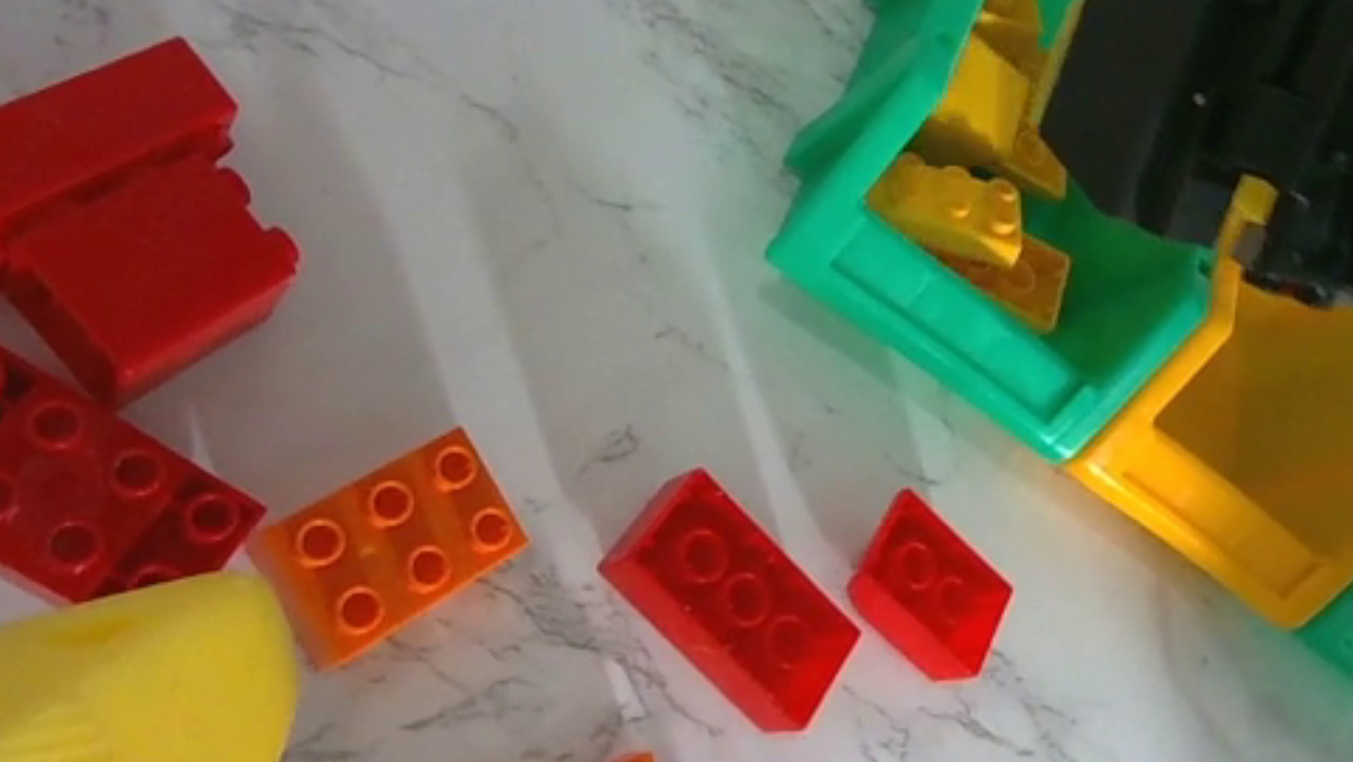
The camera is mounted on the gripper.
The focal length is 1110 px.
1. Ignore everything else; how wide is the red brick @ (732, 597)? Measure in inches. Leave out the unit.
1.4
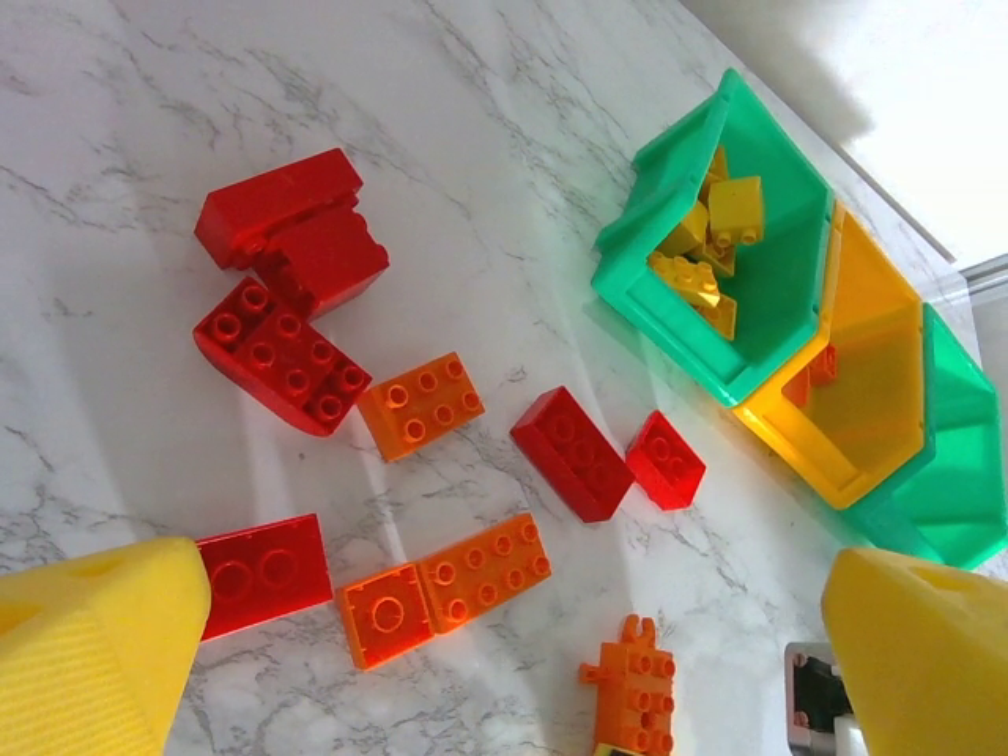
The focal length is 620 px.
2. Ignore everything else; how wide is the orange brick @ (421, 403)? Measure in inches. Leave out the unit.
1.2
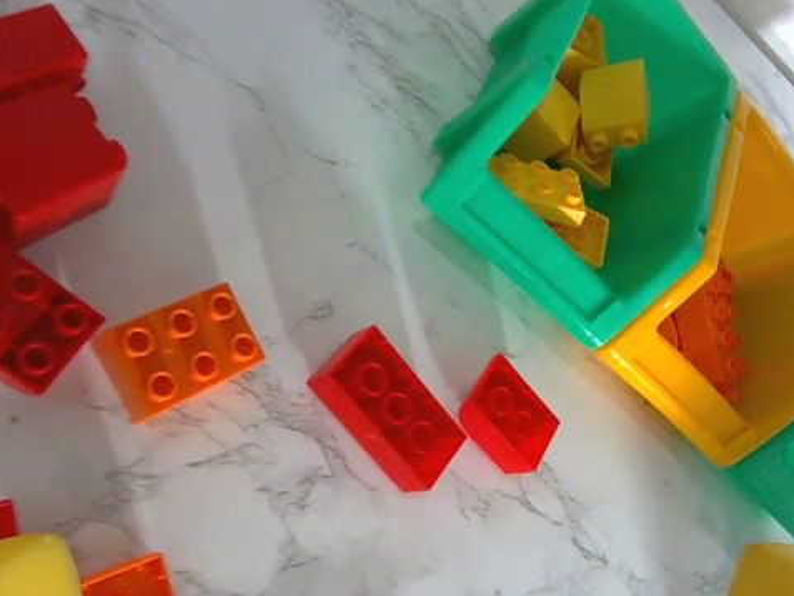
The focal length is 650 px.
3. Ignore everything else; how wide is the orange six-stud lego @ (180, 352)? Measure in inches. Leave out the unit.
1.2
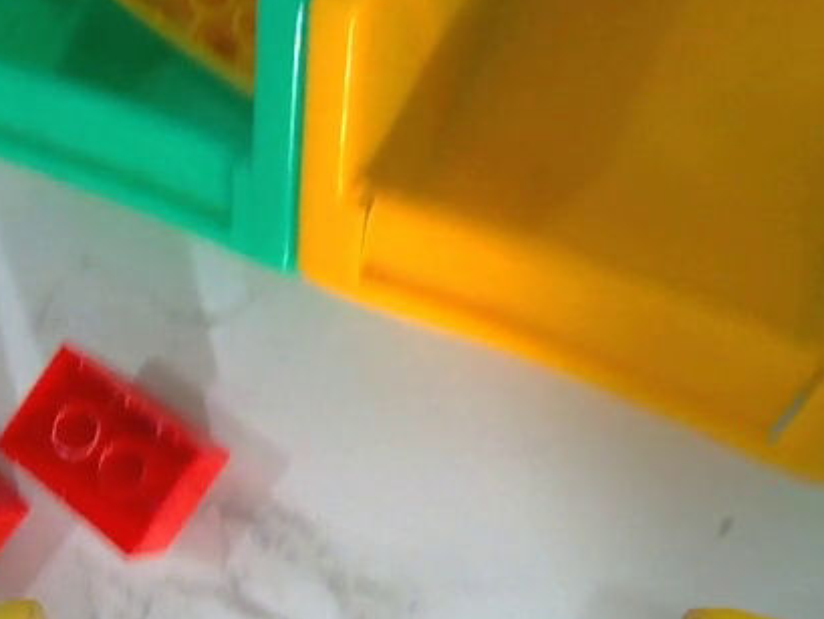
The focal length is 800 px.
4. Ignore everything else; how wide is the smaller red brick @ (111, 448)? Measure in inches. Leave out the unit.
1.3
